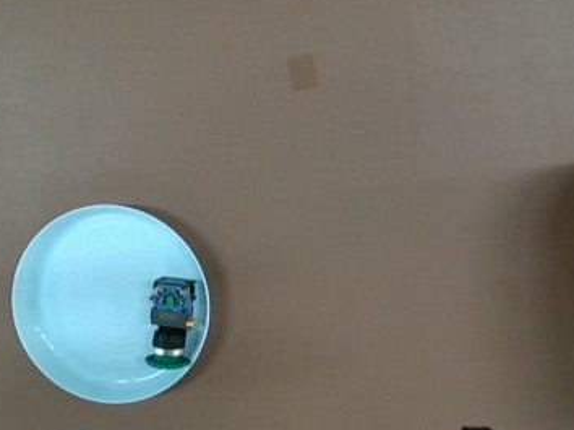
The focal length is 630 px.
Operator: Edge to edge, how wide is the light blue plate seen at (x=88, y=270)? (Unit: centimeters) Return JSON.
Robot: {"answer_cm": 18.6}
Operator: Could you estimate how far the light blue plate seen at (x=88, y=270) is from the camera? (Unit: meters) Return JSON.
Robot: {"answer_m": 0.585}
